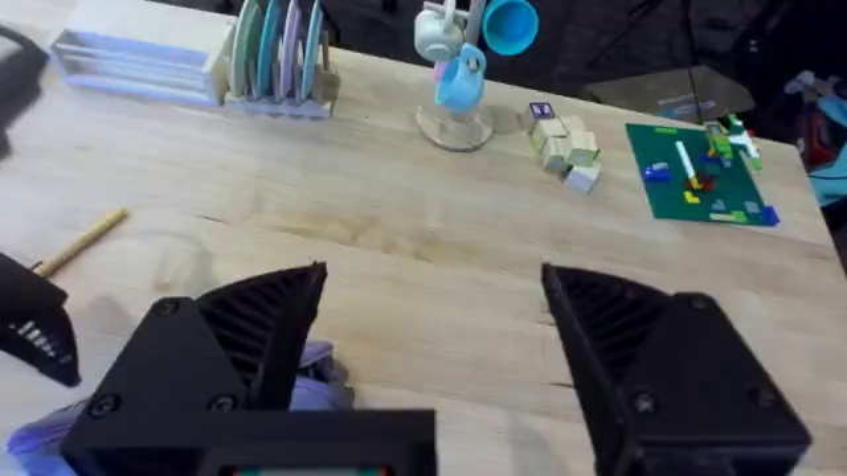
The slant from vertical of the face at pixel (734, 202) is 89°.
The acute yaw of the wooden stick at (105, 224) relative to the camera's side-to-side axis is 59°.
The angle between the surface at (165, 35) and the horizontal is 3°.
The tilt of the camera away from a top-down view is 33°.
